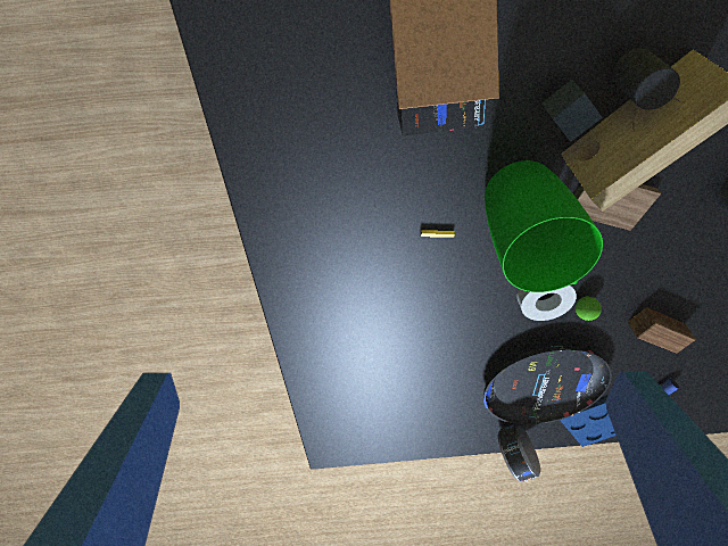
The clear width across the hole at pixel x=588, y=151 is 2 cm.
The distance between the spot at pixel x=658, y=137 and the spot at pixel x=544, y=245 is 14 cm.
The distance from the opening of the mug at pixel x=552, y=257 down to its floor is 10 cm.
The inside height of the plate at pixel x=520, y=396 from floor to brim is 2 cm.
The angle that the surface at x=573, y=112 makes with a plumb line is 89 degrees.
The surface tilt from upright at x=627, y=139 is 0 degrees.
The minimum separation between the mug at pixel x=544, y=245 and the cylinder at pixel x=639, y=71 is 9 cm.
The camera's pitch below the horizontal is 48 degrees.
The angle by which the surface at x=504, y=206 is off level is 87 degrees.
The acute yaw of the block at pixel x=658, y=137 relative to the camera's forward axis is 46 degrees.
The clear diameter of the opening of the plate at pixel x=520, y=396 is 18 cm.
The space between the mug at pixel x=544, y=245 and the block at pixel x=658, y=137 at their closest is 1 cm.
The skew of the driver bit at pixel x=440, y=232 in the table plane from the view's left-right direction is 4 degrees.
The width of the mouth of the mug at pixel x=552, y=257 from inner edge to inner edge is 9 cm.
